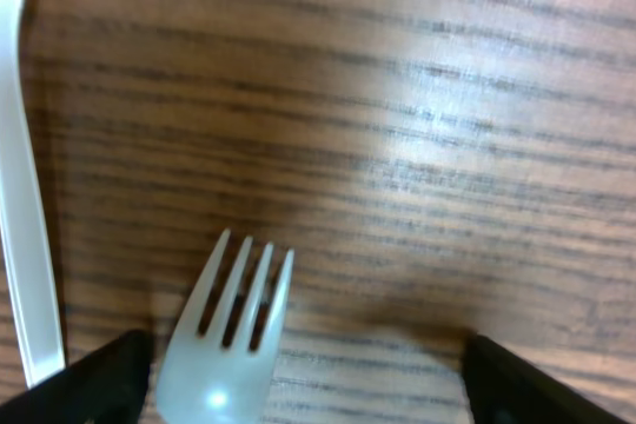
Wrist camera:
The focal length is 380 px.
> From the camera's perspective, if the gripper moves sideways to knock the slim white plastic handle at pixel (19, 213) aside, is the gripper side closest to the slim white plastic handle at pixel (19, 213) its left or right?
left
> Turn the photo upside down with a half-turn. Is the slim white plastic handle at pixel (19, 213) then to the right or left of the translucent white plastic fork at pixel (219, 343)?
right
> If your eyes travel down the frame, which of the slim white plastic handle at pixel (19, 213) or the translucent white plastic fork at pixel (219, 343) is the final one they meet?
the translucent white plastic fork
